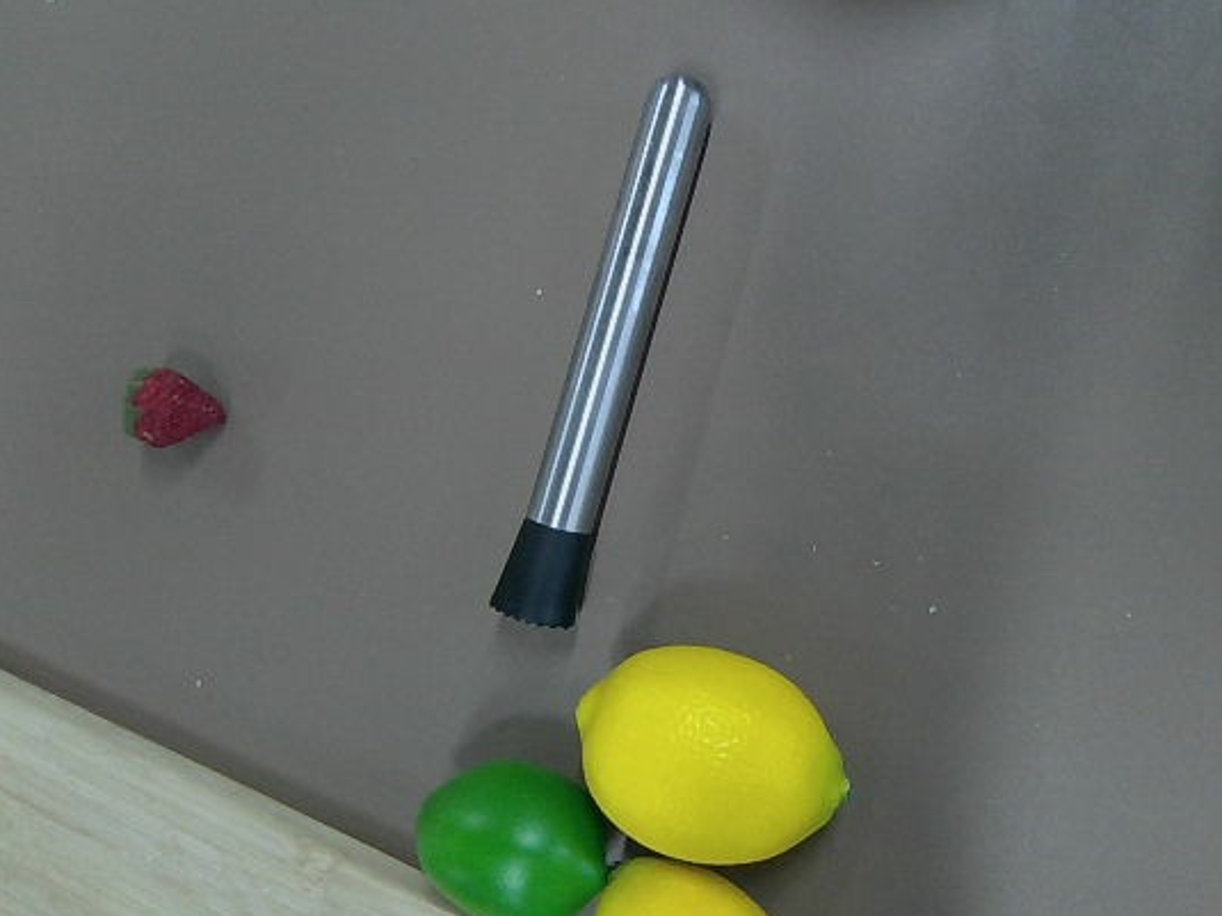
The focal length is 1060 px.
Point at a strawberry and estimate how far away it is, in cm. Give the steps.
Pixel: (167, 407)
Opposite edges: (175, 373), (175, 442)
Apparent span = 442 - 373 = 69 px
Physical span ≈ 2.8 cm
Distance from the camera = focal length * physical span / apparent span = 1060 * 2.8 / 69 = 43.0 cm
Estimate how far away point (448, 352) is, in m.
0.42
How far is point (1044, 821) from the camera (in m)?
0.36
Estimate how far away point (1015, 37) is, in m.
0.38
